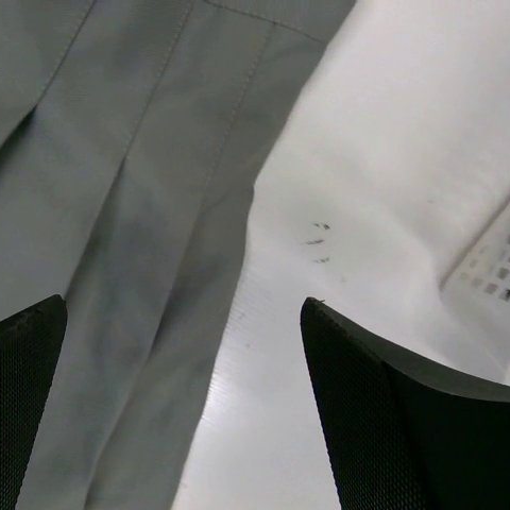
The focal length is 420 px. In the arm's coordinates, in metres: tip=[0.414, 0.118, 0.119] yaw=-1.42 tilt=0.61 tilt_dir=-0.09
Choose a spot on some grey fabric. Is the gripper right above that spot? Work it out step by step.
Grey fabric: pixel (77, 151)
Spot straight below the gripper: (161, 235)
Offset right in the image ≈ -0.045 m
Offset up in the image ≈ 0.049 m
Image right, in the arm's axes = (cos(yaw), sin(yaw)) = (cos(-1.42), sin(-1.42)) = (0.150, -0.989)
Image up, in the arm's axes = (-sin(yaw), cos(yaw)) = (0.989, 0.150)
Move = offset right × image right + offset up × image up = -0.045 × (0.150, -0.989) + 0.049 × (0.989, 0.150) = (0.042, 0.052) m
Target = tip + move = (0.414, 0.118) + (0.042, 0.052) = (0.456, 0.170) m
Length of the move = √(0.042² + 0.052²) = 0.067 m
Lined up (within 0.02 m)? 0.067 ≥ 0.02, so no
